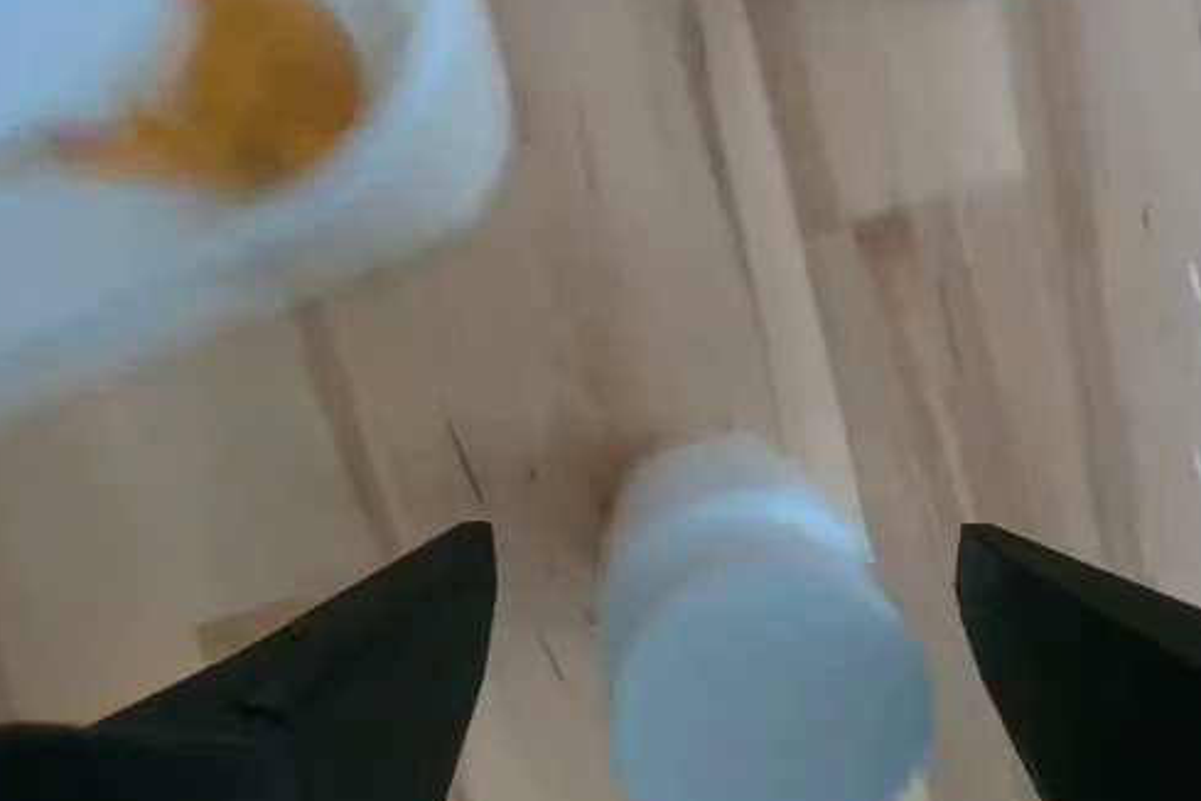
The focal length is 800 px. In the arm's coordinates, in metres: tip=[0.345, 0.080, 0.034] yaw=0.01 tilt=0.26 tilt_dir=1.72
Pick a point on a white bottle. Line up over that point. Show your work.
White bottle: at (762, 652)
Spot straight below the gripper: (737, 552)
Error right in the image ≈ 0.001 m
Error up in the image ≈ -0.002 m
Image right, in the arm's axes = (cos(yaw), sin(yaw)) = (cos(0.01), sin(0.01)) = (1.000, 0.010)
Image up, in the arm's axes = (-sin(yaw), cos(yaw)) = (-0.010, 1.000)
Move = error right × image right + error up × image up = 0.001 × (1.000, 0.010) + (-0.002) × (-0.010, 1.000) = (0.001, -0.002) m
Target = tip + move = (0.345, 0.080) + (0.001, -0.002) = (0.346, 0.078) m
Length of the move = √(0.001² + (-0.002)²) = 0.002 m
Already lined up (within 0.02 m)? 0.002 < 0.02, so yes
